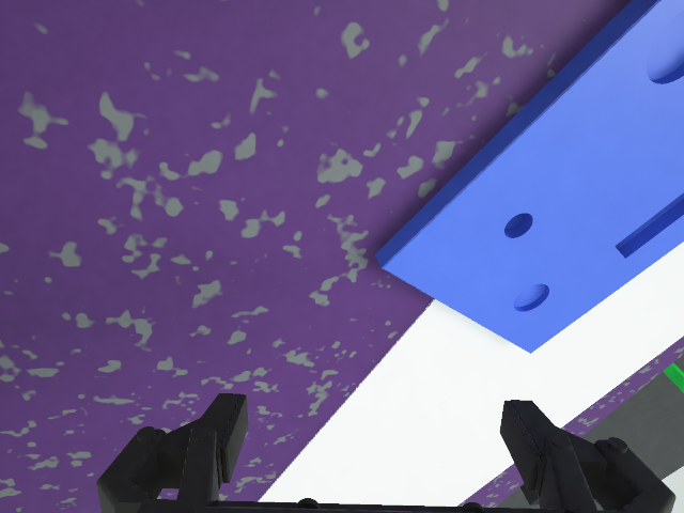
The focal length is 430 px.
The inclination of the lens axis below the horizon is 48°.
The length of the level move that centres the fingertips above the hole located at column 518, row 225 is 7.7 cm.
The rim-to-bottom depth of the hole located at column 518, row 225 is 0.6 cm.
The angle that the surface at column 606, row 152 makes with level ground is 0°.
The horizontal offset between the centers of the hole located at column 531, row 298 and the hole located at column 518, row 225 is 4.9 cm.
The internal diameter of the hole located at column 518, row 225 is 1.2 cm.
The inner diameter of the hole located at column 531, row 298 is 1.8 cm.
